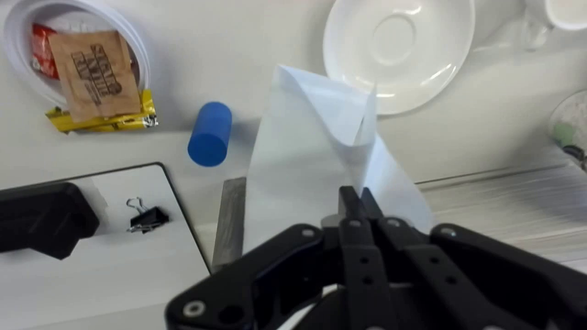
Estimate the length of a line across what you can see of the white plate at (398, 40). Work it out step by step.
Real size ≈ 11.7 cm
Edge pixels: (323, 57), (465, 57)
Size in pixels = 465 - 323 = 142 px
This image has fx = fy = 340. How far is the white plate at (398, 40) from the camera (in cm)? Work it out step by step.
Depth = focal length · real size / size in pixels = 340 · 11.7 / 142 = 28.0 cm
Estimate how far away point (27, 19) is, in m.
0.23
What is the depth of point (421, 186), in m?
0.37
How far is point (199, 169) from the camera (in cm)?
33.3
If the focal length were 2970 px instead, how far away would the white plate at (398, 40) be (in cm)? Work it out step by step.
Depth = focal length · real size / size in pixels = 2970 · 11.7 / 142 = 244.7 cm
